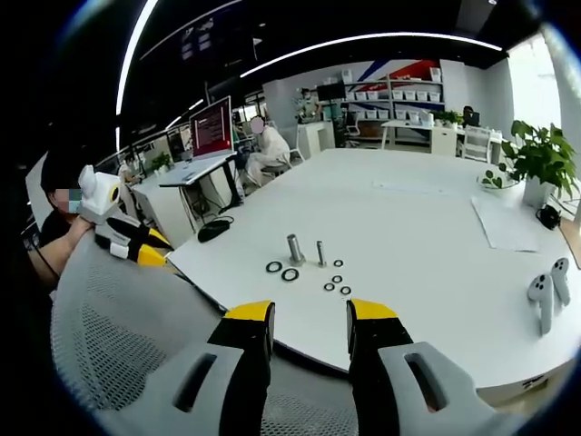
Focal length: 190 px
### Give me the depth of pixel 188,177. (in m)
0.615

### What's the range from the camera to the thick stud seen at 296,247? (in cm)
37.2

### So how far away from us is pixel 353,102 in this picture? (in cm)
461.1

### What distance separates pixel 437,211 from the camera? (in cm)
45.5

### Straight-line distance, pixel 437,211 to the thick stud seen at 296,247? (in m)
0.416

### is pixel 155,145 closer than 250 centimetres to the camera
nope

